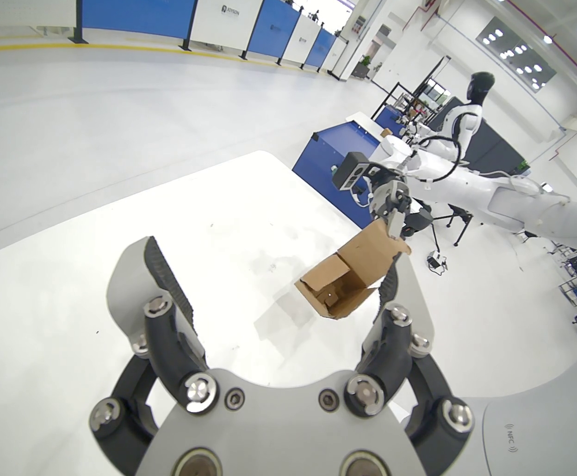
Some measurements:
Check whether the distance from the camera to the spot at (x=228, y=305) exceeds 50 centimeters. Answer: nope
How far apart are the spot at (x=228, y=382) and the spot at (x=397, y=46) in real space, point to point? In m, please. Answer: 8.124 meters
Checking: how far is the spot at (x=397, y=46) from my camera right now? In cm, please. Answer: 570.6 centimeters
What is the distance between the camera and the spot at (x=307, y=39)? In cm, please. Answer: 477.8 centimeters
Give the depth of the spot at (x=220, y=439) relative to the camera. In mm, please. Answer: 48 millimeters
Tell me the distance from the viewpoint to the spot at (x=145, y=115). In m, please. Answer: 1.734 meters
